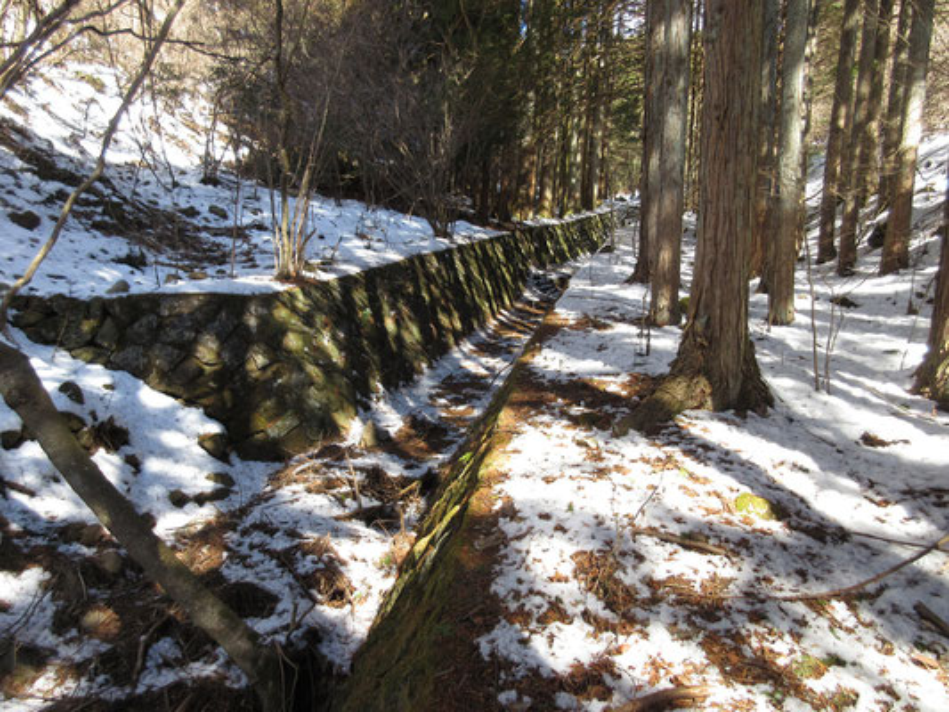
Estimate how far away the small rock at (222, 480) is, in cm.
398.6
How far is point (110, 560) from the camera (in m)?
2.97
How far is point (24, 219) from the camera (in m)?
5.00
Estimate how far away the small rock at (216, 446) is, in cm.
416.4
